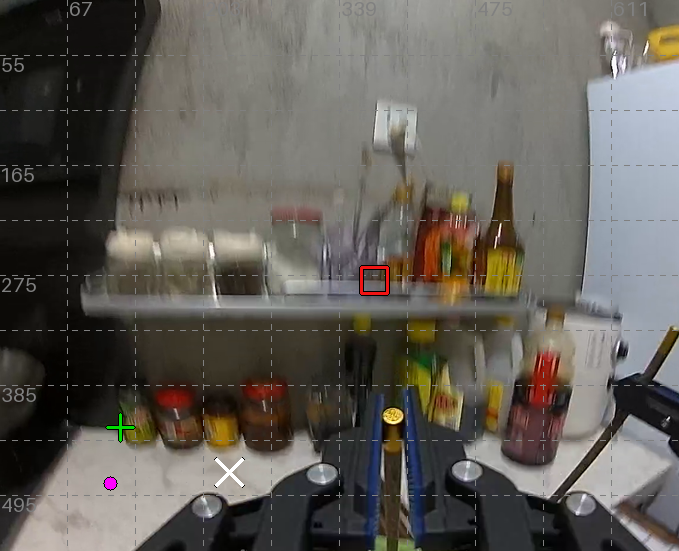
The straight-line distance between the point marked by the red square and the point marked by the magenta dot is 57.2 cm.
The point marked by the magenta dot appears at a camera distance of 44.2 cm.
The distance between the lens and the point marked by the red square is 61.5 cm.
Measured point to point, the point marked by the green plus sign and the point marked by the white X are 27.9 cm apart.
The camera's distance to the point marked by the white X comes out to 53.7 cm.
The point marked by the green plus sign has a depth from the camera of 61.2 cm.
